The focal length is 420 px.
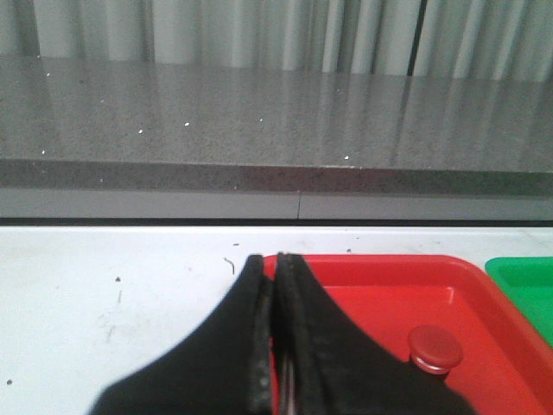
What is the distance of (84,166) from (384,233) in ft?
1.354

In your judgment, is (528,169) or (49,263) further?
(528,169)

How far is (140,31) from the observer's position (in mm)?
1141

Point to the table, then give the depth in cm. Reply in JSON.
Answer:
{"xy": [104, 303], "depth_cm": 44.3}

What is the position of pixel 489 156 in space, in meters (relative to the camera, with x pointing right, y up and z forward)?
(0.317, 0.047, 0.637)

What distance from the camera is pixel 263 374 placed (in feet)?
0.227

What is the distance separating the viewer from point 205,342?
0.246ft

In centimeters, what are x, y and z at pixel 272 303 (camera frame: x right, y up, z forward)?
(-0.1, -3.0, 11.1)

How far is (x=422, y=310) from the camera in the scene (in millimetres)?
458

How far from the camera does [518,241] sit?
61.0cm

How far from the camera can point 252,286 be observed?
101 millimetres

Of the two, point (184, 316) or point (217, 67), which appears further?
point (217, 67)

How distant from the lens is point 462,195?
605 mm

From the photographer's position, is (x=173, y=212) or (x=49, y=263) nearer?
(x=49, y=263)

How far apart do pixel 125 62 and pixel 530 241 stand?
99.4cm

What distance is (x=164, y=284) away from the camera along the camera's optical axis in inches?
18.68

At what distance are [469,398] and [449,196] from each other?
309mm

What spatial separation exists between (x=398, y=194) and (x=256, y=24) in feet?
2.462
